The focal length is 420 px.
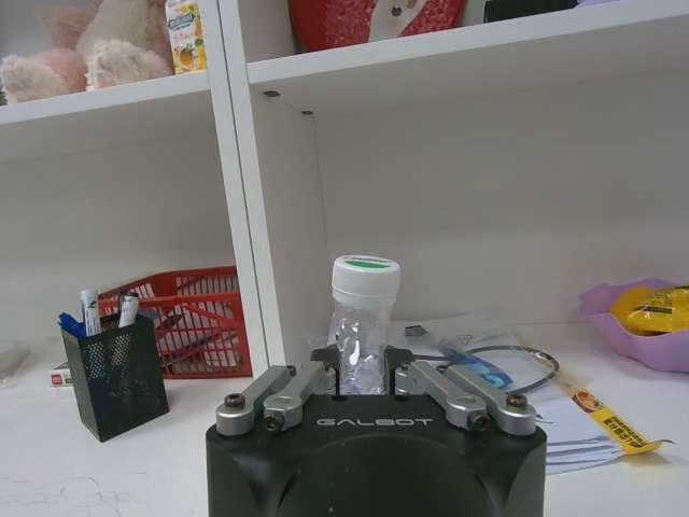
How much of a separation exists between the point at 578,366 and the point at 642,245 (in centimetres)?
22.1

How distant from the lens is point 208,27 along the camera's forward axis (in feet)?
1.247

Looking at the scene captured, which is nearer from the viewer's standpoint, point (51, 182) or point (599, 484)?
point (599, 484)

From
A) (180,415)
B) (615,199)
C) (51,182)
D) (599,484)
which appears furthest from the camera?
(51,182)

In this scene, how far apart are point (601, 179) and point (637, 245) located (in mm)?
104

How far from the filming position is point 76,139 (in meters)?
0.572

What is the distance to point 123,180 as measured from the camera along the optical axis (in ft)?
2.269

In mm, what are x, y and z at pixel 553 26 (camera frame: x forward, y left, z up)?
(330, -169, 187)

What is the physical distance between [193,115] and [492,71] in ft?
1.123

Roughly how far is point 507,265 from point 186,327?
0.446m

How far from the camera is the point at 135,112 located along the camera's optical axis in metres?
0.453

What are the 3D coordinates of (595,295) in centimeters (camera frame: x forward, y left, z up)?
(54.7, -33.5, -4.3)

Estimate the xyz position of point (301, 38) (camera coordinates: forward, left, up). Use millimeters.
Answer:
(525, 47, 281)

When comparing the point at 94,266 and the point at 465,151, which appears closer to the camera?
the point at 465,151

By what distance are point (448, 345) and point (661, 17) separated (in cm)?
34.8

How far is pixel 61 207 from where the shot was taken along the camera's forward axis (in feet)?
2.376

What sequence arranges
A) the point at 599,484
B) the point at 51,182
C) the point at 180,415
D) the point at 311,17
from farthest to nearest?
the point at 51,182 → the point at 311,17 → the point at 180,415 → the point at 599,484

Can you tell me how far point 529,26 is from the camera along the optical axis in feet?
1.091

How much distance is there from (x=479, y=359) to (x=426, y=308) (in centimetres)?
19.6

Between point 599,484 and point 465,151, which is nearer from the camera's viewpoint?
point 599,484

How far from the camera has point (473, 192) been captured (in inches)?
23.42

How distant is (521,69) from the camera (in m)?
0.434

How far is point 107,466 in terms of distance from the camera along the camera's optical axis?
1.246 feet
